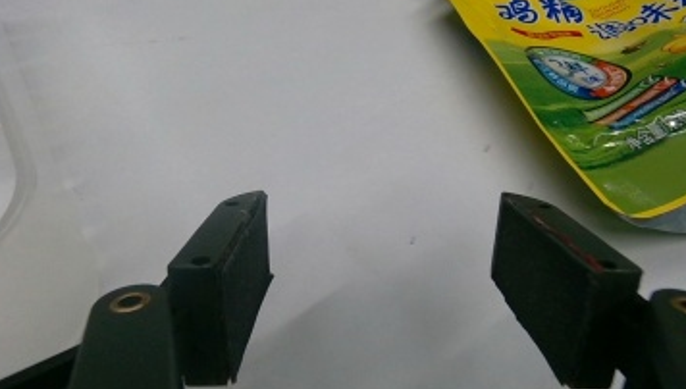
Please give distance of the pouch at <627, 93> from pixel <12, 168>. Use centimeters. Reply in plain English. The actual distance between the pouch at <627, 93> and pixel <12, 168> is close to 22.8 centimeters.
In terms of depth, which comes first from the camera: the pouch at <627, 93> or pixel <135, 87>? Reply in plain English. Of the pouch at <627, 93> and pixel <135, 87>, nearest the camera position is the pouch at <627, 93>.
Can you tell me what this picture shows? Two dark gripper jaws are held open over a pale, mostly bare surface, with a yellow and green packet bearing Chinese writing at the upper right and part of a whitish object at the left edge.
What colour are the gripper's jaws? The gripper's jaws are black.
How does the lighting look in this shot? Rather dim, with soft shadows.
